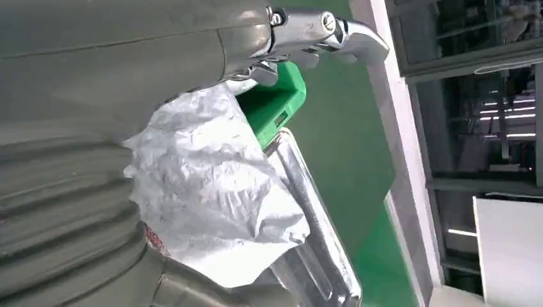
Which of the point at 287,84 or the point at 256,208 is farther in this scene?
the point at 287,84

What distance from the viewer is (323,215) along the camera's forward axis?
0.36 metres

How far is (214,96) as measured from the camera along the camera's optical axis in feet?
0.55

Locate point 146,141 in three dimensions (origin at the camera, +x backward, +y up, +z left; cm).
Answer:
(-14.6, 0.7, 7.0)

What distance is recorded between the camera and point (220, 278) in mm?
146

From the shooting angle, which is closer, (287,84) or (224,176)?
(224,176)

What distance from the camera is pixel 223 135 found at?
16.4 cm

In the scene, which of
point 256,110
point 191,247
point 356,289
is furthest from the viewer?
point 356,289

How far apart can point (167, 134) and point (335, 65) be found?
426 millimetres

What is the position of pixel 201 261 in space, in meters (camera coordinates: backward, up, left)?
(-0.139, -0.054, 0.038)

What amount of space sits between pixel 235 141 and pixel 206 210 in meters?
0.04

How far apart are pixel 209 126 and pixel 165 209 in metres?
0.05

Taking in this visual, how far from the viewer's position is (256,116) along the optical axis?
0.881ft

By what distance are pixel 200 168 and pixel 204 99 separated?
0.140 feet

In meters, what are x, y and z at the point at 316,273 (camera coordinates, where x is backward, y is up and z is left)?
(-0.363, -0.158, -0.052)

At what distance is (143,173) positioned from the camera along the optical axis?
144 mm

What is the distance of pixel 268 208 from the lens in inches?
6.63

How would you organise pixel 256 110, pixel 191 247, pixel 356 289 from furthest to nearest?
pixel 356 289, pixel 256 110, pixel 191 247

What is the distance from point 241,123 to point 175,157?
46 mm

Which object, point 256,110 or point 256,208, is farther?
point 256,110

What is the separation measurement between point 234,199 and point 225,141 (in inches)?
1.38

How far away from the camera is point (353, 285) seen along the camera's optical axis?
40.6 centimetres

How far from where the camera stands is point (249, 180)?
6.54 inches
